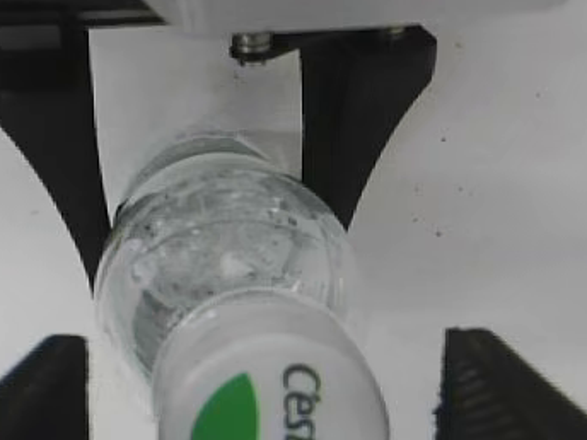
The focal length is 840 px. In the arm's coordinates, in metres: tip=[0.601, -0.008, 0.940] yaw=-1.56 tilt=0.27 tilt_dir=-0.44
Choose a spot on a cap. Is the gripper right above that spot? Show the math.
Cap: pixel (272, 432)
Going straight down, the gripper lands at: (270, 395)
Error right in the picture ≈ -0.001 m
Error up in the picture ≈ -0.001 m
Picture right, in the arm's axes = (cos(yaw), sin(yaw)) = (cos(-1.56), sin(-1.56)) = (0.011, -1.000)
Picture up, in the arm's axes = (-sin(yaw), cos(yaw)) = (1.000, 0.011)
Move = error right × picture right + error up × picture up = -0.001 × (0.011, -1.000) + (-0.001) × (1.000, 0.011) = (-0.001, 0.001) m
Goal = tip + move = (0.601, -0.008) + (-0.001, 0.001) = (0.600, -0.007) m
Length of the move = √((-0.001)² + 0.001²) = 0.001 m
Lined up (within 0.02 m)? 0.001 < 0.02, so yes
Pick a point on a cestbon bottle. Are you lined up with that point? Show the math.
Cestbon bottle: pixel (226, 253)
Going straight down, the gripper lands at: (270, 395)
Error right in the picture ≈ -0.003 m
Error up in the picture ≈ 0.012 m
Picture right, in the arm's axes = (cos(yaw), sin(yaw)) = (cos(-1.56), sin(-1.56)) = (0.011, -1.000)
Picture up, in the arm's axes = (-sin(yaw), cos(yaw)) = (1.000, 0.011)
Move = error right × picture right + error up × picture up = -0.003 × (0.011, -1.000) + 0.012 × (1.000, 0.011) = (0.012, 0.003) m
Goal = tip + move = (0.601, -0.008) + (0.012, 0.003) = (0.613, -0.005) m
Length of the move = √(0.012² + 0.003²) = 0.012 m
Lined up (within 0.02 m)? 0.012 < 0.02, so yes
